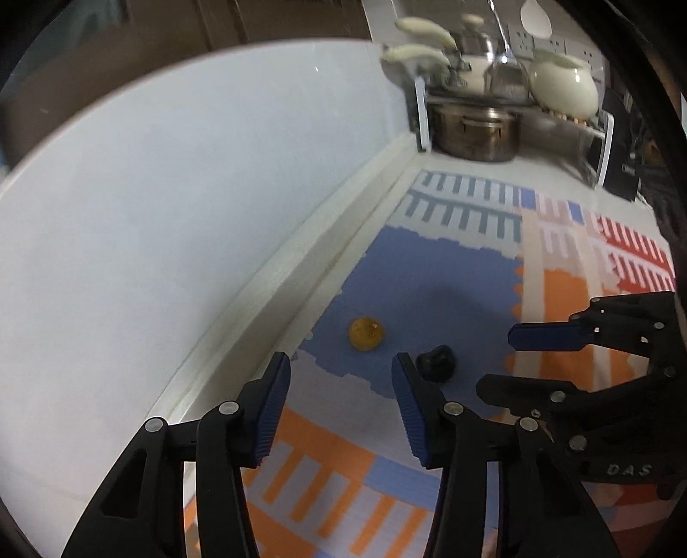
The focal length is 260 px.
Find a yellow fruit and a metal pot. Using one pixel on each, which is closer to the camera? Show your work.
Yellow fruit: pixel (366, 332), depth ~ 20.7 cm
Metal pot: pixel (485, 134), depth ~ 36.2 cm
Comparison: 20.7 < 36.2
Closer: yellow fruit
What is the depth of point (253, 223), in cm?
20.6
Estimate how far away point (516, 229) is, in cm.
27.7
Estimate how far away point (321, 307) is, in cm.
25.9
